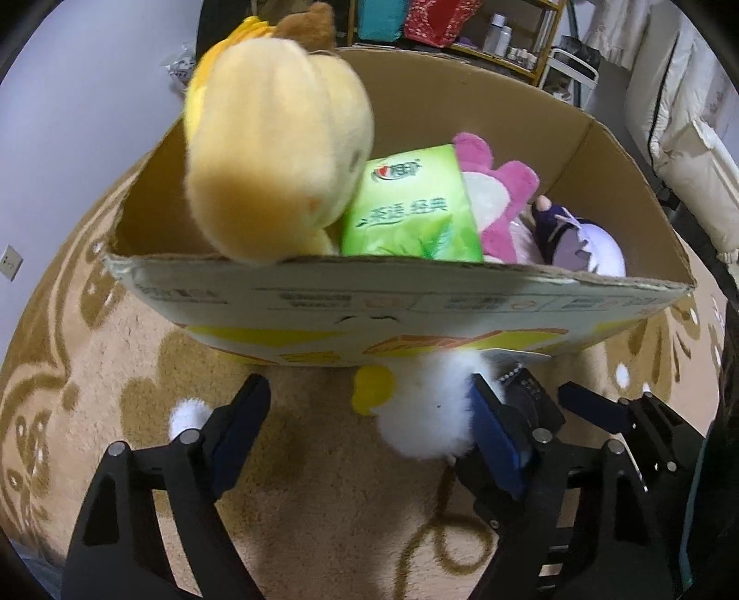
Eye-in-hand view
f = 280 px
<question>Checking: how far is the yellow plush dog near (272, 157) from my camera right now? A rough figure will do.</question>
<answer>It's 4 cm away.</answer>
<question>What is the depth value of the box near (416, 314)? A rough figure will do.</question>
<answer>The box near (416, 314) sits about 7 cm away.</answer>
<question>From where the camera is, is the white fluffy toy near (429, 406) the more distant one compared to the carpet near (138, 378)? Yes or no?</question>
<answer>no</answer>
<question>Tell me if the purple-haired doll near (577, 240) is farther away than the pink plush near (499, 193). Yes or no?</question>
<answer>no</answer>
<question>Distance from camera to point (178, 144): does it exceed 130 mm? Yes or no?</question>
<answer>no</answer>
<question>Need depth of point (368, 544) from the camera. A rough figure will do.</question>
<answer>Roughly 11 cm from the viewpoint.</answer>
